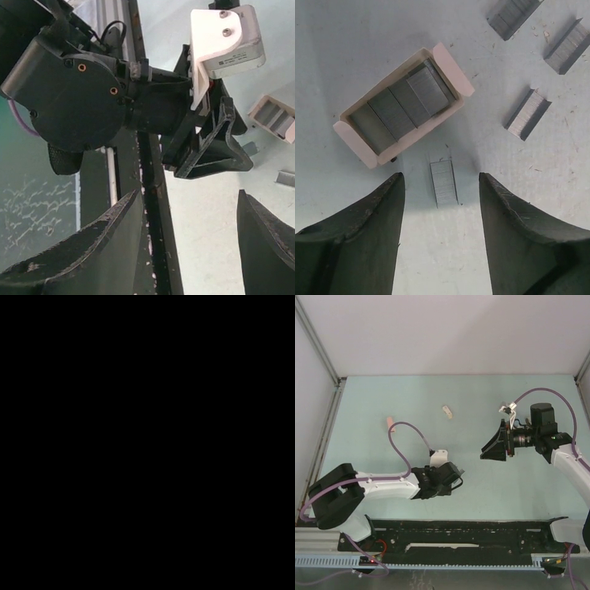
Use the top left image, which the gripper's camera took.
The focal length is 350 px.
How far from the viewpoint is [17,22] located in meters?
0.253

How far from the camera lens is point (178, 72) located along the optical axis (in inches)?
12.04

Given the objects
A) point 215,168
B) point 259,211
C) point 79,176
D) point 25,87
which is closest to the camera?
point 259,211

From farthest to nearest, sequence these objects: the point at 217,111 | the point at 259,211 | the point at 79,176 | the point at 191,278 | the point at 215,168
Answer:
the point at 79,176, the point at 191,278, the point at 215,168, the point at 217,111, the point at 259,211

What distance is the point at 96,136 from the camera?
0.217 m

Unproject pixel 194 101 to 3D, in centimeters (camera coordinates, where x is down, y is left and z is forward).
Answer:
(-3.4, -3.6, 26.0)

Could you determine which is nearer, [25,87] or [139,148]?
[25,87]

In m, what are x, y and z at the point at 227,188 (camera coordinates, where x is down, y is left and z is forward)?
(0.046, -0.090, 0.377)

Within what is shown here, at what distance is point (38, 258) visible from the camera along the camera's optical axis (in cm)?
8.5

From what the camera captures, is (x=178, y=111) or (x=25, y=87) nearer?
(x=25, y=87)

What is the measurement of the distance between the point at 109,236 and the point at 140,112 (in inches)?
7.74

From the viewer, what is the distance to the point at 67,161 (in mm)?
247

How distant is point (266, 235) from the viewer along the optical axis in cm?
9.2

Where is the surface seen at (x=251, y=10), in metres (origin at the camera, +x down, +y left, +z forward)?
(-0.092, -0.070, 0.231)

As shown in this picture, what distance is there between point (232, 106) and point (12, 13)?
0.551ft

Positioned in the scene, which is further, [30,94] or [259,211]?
[30,94]

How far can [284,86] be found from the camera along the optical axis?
37.5 centimetres

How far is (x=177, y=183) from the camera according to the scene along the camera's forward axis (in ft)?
1.400

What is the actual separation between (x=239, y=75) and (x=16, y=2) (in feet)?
0.879

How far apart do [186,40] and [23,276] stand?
49.1 centimetres

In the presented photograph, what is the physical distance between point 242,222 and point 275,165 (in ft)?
0.785

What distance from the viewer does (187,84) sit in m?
0.284

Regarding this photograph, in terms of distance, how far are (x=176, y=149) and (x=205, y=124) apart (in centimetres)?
3.8
